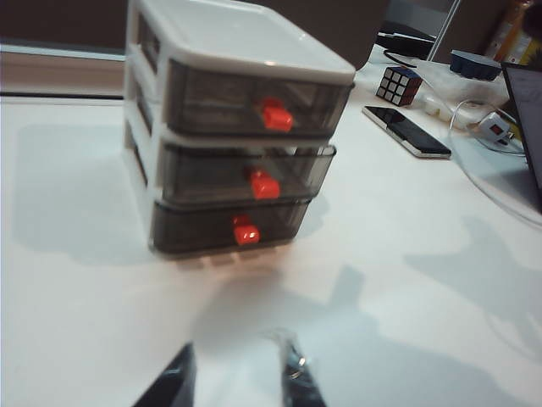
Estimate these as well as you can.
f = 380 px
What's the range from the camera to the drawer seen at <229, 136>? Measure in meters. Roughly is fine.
Roughly 0.25 m
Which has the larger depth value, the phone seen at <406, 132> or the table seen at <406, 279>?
The phone
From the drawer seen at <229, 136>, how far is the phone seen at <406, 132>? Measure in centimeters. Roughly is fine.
Roughly 47 cm
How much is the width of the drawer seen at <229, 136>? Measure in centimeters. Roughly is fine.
Roughly 4 cm
